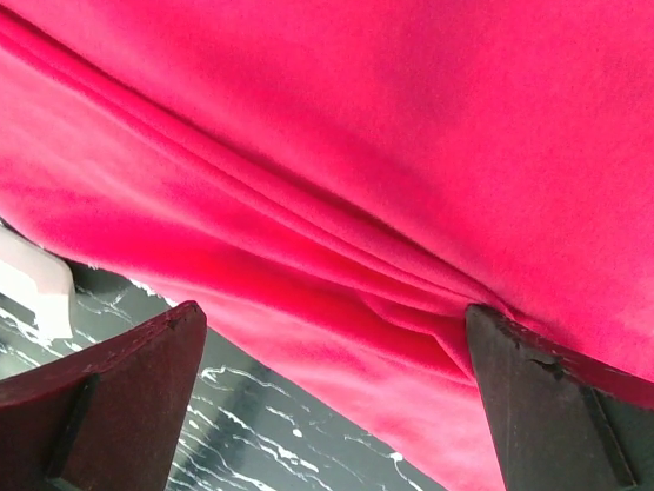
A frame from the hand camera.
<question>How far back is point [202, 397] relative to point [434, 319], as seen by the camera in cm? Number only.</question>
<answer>12.3</answer>
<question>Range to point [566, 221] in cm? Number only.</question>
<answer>11.7</answer>
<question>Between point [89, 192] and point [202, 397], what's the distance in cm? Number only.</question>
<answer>14.2</answer>
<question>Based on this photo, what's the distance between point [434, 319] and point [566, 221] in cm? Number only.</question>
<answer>5.3</answer>
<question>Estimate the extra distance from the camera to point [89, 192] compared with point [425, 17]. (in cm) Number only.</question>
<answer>8.6</answer>
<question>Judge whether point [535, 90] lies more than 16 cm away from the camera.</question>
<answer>No</answer>
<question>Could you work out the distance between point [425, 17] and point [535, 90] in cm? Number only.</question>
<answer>3.0</answer>
